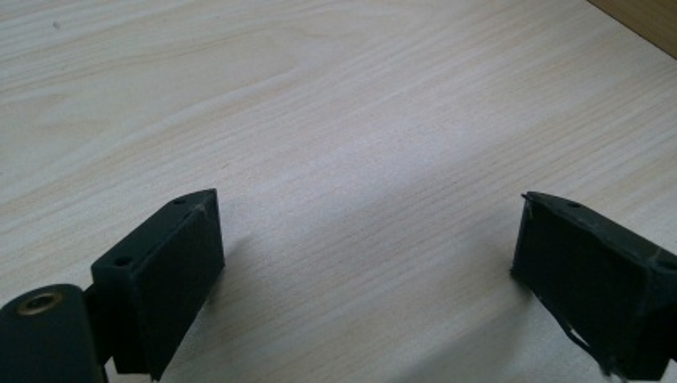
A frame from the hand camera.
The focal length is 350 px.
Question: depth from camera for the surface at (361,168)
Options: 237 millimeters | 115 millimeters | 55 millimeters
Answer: 115 millimeters

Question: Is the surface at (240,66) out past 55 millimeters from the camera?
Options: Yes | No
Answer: Yes

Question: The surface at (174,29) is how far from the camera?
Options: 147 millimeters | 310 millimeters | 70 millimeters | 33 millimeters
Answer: 147 millimeters

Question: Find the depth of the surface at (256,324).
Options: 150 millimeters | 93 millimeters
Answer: 93 millimeters

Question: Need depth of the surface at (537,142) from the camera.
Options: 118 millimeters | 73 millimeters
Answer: 118 millimeters

